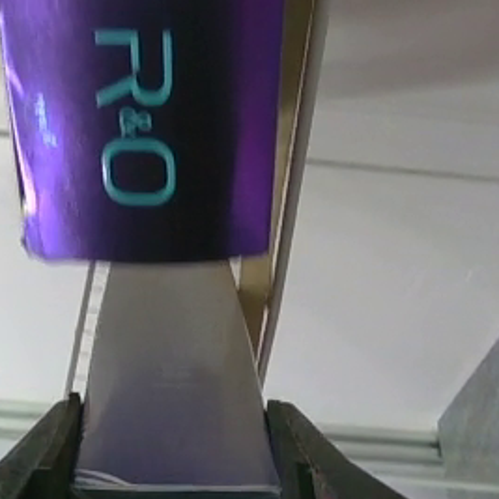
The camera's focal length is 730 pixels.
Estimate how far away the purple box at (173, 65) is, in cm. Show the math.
Real size ≈ 3.7 cm
Edges: (4, 65), (279, 65)
Size in the image = 279 - 4 = 275 px
Distance = focal length · real size / size in the image = 730 · 3.7 / 275 = 9.8 cm
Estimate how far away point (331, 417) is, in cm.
79.3
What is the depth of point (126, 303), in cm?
15.2
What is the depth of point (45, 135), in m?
0.103
